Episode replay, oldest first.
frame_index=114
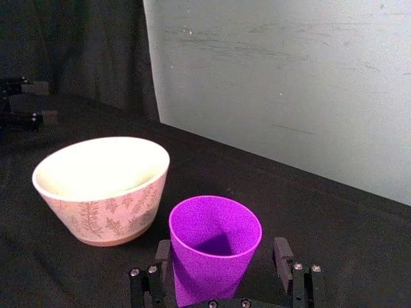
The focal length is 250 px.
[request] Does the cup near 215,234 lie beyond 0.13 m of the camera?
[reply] Yes.
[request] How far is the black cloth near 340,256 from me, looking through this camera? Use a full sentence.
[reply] The camera depth at the black cloth near 340,256 is 0.280 m.
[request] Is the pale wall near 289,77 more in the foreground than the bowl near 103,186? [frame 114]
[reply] No.
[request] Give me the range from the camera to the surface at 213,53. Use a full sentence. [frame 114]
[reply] In camera coordinates, the surface at 213,53 has a depth of 0.780 m.
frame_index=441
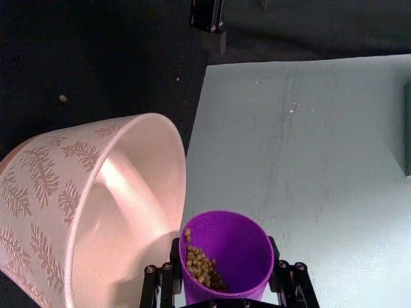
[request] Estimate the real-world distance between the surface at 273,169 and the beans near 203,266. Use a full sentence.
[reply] The vector from the surface at 273,169 to the beans near 203,266 has a length of 0.582 m.
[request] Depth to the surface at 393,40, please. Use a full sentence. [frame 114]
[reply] Along the camera's viewing axis, the surface at 393,40 is 0.516 m out.
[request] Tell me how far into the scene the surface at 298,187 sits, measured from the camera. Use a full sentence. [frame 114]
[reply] The picture puts the surface at 298,187 at a depth of 0.375 m.
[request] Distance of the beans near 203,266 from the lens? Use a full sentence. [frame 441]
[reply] The distance from the camera to the beans near 203,266 is 0.160 m.
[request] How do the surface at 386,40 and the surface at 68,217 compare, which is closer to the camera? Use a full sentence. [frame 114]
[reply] Measured from the camera, the closer of the surface at 386,40 and the surface at 68,217 is the surface at 68,217.
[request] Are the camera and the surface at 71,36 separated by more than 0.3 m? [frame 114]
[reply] Yes.
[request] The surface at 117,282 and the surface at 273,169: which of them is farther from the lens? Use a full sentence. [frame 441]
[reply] Between the surface at 117,282 and the surface at 273,169, the one lying at greater depth is the surface at 273,169.
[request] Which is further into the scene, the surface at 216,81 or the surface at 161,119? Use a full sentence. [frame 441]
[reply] Looking at the surface at 216,81 and the surface at 161,119, the one further back is the surface at 216,81.
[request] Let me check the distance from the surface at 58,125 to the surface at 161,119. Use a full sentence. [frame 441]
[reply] Between the surface at 58,125 and the surface at 161,119, the distance is 0.079 m.
